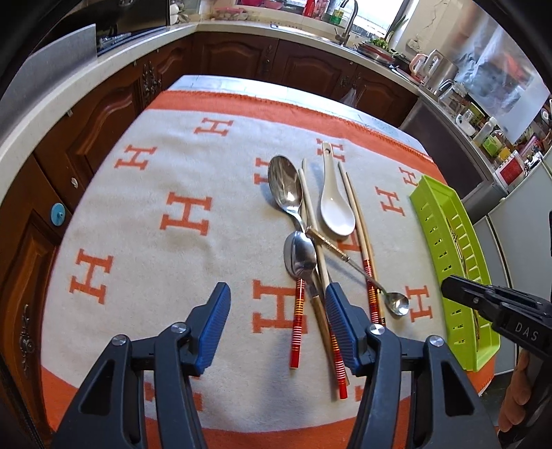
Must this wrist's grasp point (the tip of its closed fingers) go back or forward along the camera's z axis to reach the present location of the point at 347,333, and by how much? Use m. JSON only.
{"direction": "back", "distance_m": 0.053}

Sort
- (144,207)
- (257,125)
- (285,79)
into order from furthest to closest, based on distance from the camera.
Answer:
(285,79) → (257,125) → (144,207)

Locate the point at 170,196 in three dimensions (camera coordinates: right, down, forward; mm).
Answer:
(-104, -38, 192)

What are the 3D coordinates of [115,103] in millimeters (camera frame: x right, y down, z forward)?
(-345, -284, 294)

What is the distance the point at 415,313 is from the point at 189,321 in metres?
0.235

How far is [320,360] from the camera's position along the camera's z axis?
15.1cm

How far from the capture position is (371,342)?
0.233 ft

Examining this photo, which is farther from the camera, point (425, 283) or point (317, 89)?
point (317, 89)

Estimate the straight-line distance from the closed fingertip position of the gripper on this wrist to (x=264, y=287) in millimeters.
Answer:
44

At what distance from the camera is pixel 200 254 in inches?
6.80

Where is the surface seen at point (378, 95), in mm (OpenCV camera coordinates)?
(516, -689, 797)

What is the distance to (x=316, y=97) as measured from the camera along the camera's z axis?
16.10 inches

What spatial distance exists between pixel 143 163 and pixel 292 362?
0.255 metres

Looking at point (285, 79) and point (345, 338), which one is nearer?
point (345, 338)

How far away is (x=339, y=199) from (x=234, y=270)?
0.145 m

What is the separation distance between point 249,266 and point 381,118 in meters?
1.145

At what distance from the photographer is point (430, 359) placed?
0.052 m

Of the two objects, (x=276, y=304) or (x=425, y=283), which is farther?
(x=425, y=283)

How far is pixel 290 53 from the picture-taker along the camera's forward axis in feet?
2.119

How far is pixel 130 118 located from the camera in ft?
1.244

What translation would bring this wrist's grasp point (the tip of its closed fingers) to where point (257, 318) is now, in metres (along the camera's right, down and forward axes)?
(-0.014, 0.032, 0.028)

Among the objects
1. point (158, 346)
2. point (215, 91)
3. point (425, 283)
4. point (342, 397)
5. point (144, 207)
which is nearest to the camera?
point (158, 346)

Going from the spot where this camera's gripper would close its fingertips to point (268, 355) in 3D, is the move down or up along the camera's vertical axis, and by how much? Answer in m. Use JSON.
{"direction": "down", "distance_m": 0.059}

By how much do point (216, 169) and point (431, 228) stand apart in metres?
0.301

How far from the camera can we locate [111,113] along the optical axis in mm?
295

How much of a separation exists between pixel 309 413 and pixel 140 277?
7.03 inches

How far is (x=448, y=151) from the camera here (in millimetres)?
605
